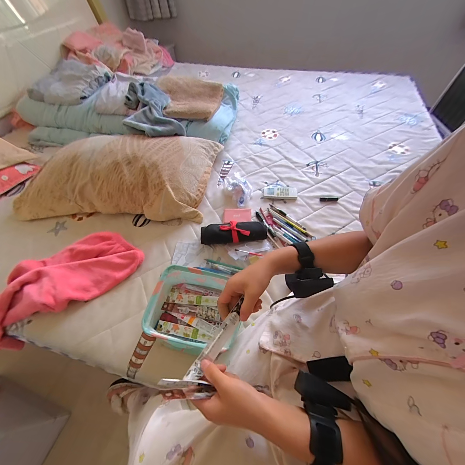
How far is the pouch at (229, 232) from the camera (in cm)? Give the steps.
Edge pixels: (200, 235), (266, 228)
Real size ~ 22.1 cm
Size in pixels = sqrt((266 - 200)**2 + (235 - 228)**2) = 66 px
Focal length ~ 200 px
Depth = focal length * real size / size in pixels = 200 * 22.1 / 66 = 67.0 cm
